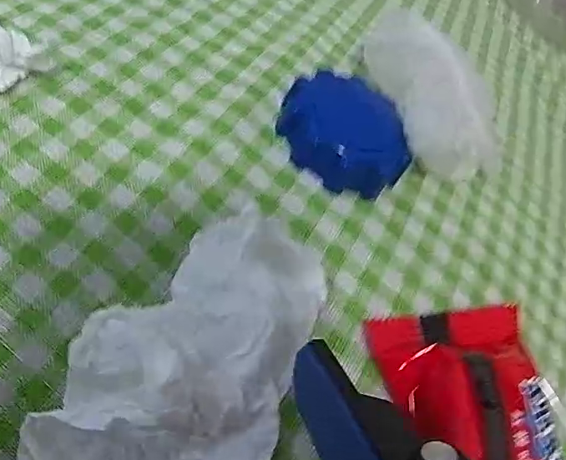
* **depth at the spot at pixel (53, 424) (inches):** 3.8
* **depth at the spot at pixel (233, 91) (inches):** 7.6
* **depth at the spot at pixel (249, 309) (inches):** 5.2
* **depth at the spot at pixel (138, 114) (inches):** 6.7
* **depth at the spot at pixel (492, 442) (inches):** 5.0
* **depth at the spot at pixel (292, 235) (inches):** 6.6
